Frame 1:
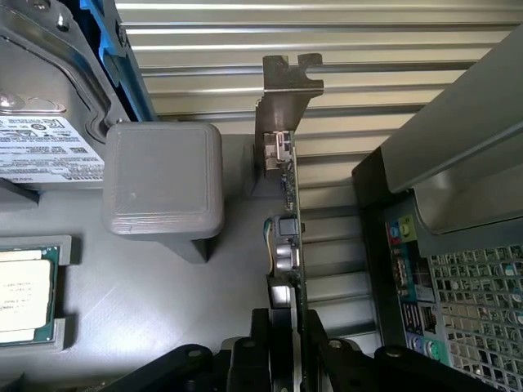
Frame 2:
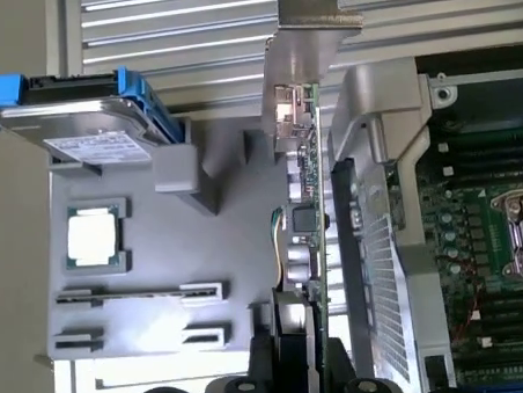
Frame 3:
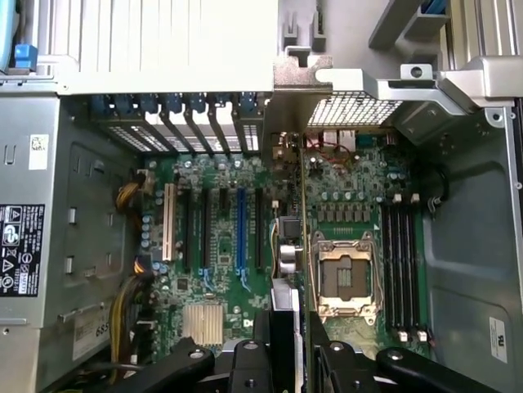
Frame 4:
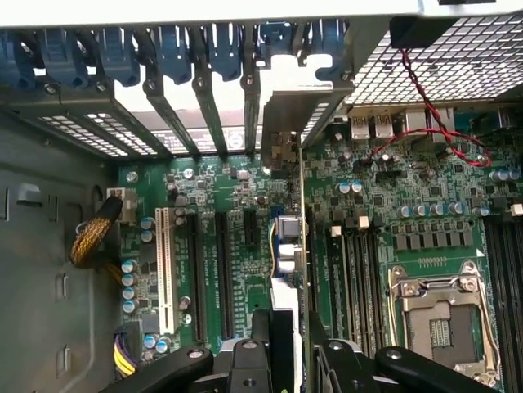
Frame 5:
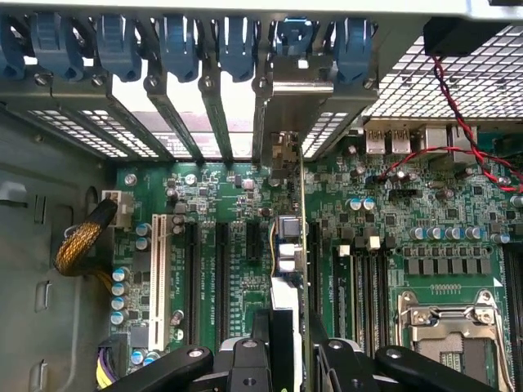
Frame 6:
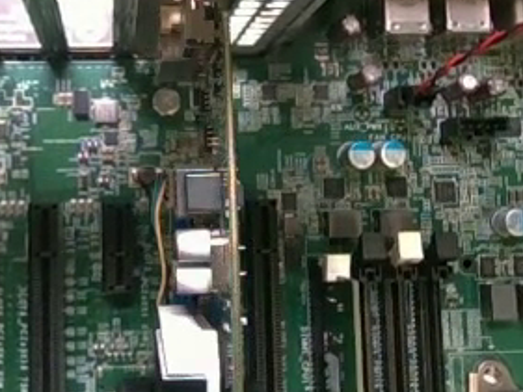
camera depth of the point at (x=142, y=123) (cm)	21.5
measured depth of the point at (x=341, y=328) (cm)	22.4
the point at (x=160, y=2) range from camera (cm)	15.7
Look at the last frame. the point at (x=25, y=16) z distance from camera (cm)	17.3
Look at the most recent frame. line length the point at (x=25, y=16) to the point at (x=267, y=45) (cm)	7.3
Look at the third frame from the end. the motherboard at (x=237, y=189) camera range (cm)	24.1
